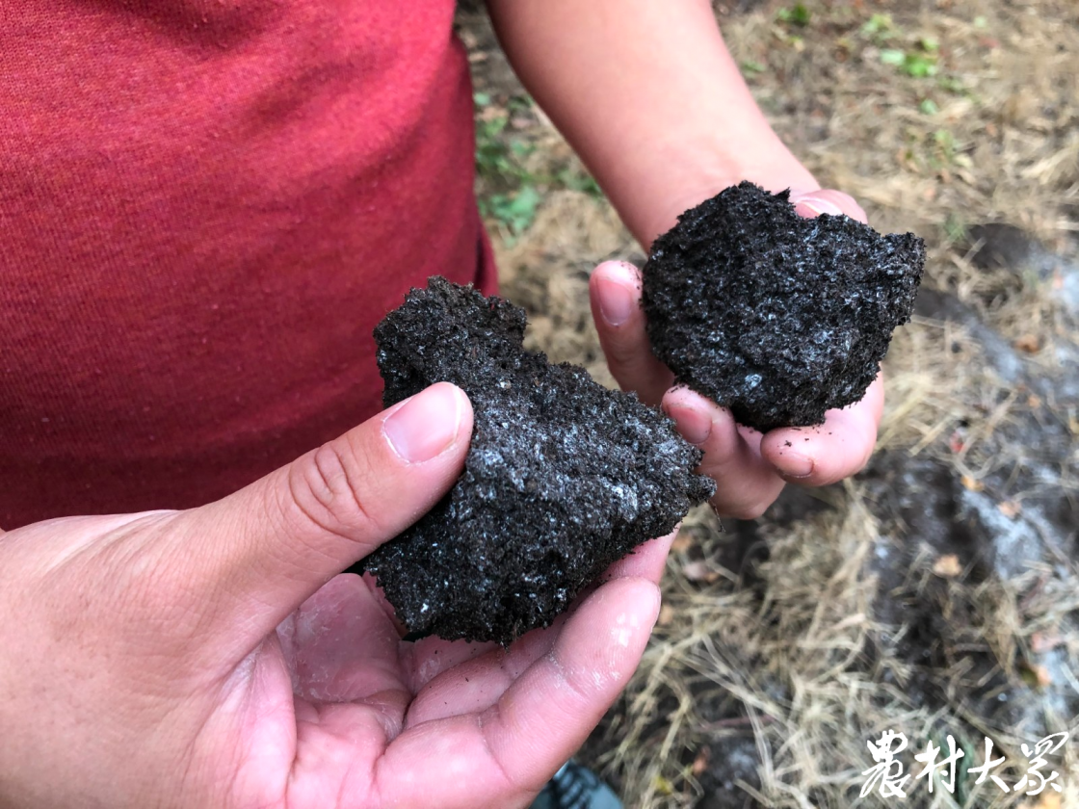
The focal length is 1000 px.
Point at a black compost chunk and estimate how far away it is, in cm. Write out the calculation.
Location: (520, 475)
Opposite edges: (468, 287), (549, 620)
Span in the image = √((549 − 468)² + (620 − 287)²) = 343 px
Physical span ≈ 6.5 cm
Depth = focal length × physical span / span in the image = 1000 × 6.5 / 343 = 19.0 cm
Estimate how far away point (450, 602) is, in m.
0.18
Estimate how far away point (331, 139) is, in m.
0.22
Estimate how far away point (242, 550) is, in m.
0.16
